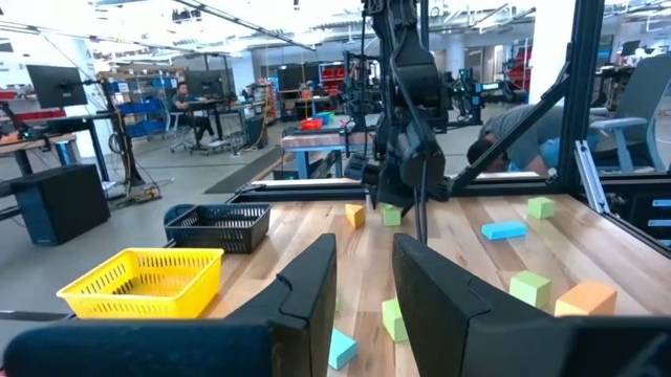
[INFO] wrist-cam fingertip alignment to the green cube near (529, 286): right by 0.20m; down by 0.17m
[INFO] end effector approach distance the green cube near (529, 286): 0.22m
